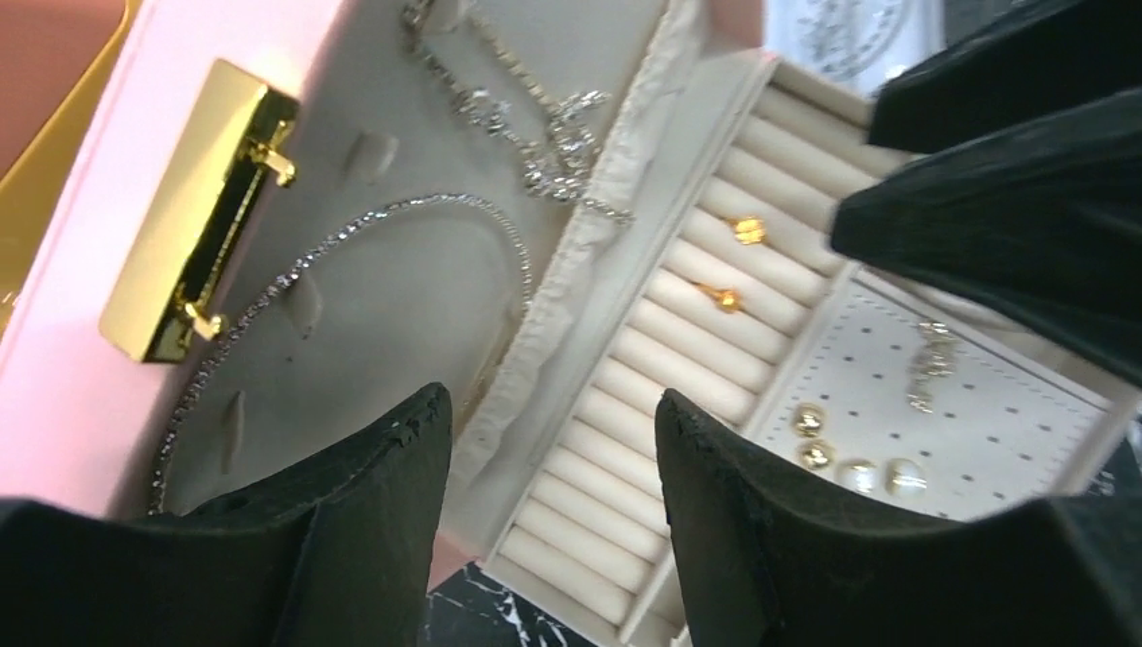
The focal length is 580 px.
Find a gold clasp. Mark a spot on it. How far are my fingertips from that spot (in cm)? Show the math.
Where the fingertips would meet: pixel (551, 398), depth ≈ 14.9 cm
Gold clasp: pixel (240, 124), depth ≈ 5.9 cm
Ahead = object depth - fingertip depth = 5.9 - 14.9 = -9.0 cm
Right of the fingertips ≈ -3.0 cm
Down from the fingertips ≈ -3.9 cm
Total distance = √(ahead² + right² + down²) = √((-9.0)² + (-3.0)² + (-3.9)²) = 10.3 cm
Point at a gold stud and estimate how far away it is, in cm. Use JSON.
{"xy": [811, 414], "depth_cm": 21.5}
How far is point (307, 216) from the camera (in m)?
0.091
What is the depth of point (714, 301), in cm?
22.5
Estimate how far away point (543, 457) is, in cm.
22.9
